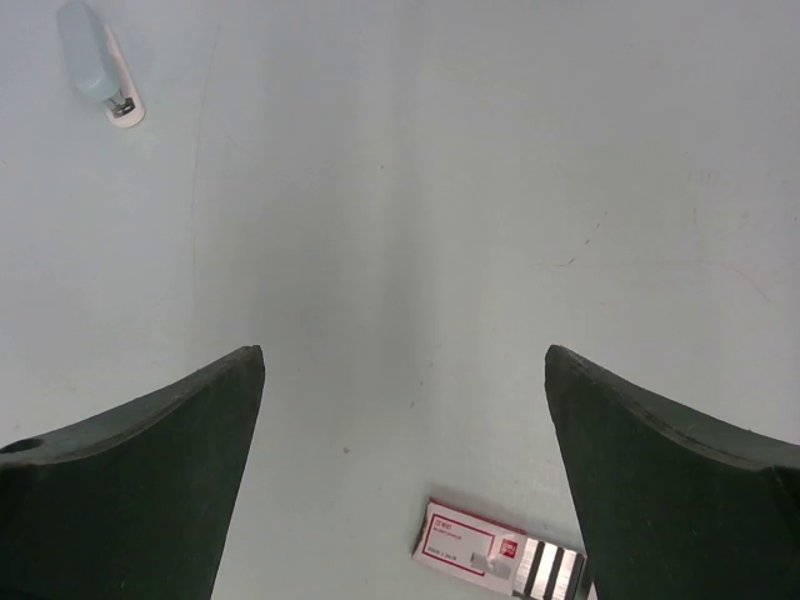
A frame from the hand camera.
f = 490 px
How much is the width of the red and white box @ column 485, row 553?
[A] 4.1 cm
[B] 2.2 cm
A
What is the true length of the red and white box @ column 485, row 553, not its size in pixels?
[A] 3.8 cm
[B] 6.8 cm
B
